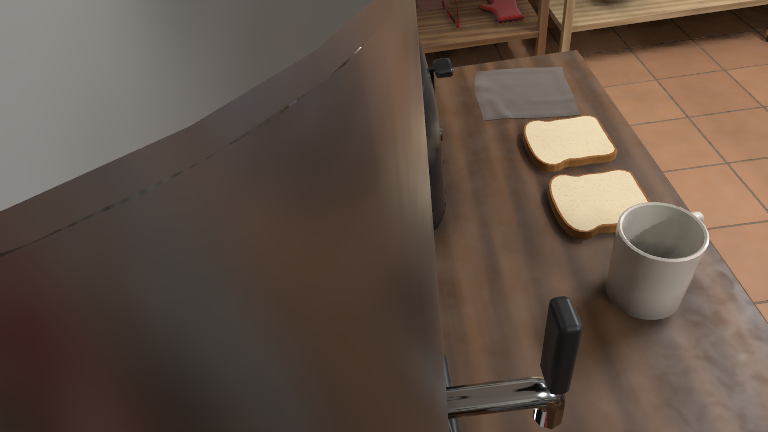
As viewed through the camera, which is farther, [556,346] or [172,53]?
[556,346]

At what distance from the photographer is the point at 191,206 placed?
8.8 centimetres

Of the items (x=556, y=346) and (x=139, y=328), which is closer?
(x=139, y=328)

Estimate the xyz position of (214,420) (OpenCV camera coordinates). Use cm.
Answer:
(-3.6, 4.4, 11.9)

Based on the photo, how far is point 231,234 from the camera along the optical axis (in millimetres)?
96

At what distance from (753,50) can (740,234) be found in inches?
48.77

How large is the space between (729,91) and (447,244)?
2.203m

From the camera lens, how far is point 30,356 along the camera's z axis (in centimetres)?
8.7

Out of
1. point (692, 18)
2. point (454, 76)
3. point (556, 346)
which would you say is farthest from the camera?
point (692, 18)

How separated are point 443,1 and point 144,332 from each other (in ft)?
9.307

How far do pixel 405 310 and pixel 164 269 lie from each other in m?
0.089

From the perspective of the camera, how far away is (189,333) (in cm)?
10.1

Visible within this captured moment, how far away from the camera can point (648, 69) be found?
99.06 inches

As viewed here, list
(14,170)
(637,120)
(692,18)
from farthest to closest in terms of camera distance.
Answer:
(692,18)
(637,120)
(14,170)

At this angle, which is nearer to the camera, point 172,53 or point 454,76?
point 172,53

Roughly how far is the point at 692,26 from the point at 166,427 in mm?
3221

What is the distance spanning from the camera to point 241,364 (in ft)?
0.372

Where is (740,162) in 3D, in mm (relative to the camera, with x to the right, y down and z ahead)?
(1291, -194, 2008)

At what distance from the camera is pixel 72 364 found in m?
0.091

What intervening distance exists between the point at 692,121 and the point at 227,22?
248.4 centimetres

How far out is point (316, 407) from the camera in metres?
0.142

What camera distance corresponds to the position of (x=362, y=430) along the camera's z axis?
0.166m

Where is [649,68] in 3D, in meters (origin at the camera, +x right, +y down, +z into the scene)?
(1.206, -0.670, 2.521)
